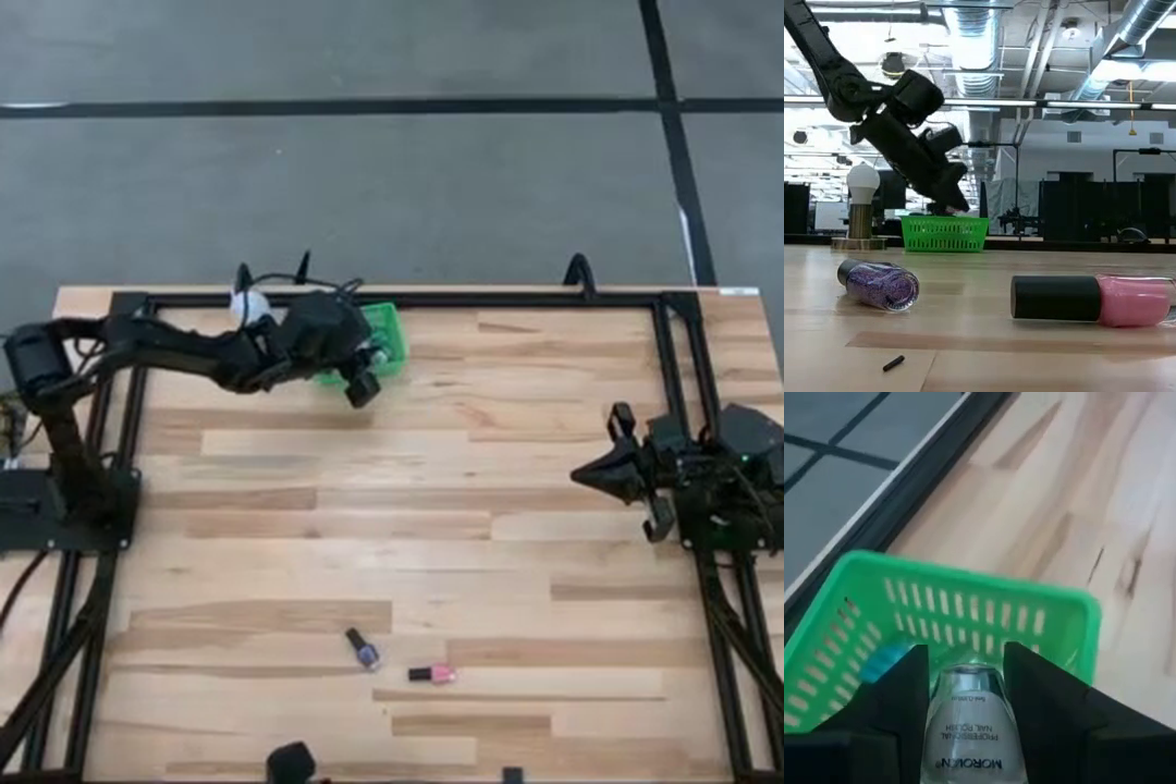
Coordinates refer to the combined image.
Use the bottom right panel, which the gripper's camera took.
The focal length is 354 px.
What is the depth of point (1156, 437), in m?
0.265
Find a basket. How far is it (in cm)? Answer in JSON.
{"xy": [858, 663], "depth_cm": 18.4}
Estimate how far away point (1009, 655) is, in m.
0.097
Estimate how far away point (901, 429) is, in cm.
200.8
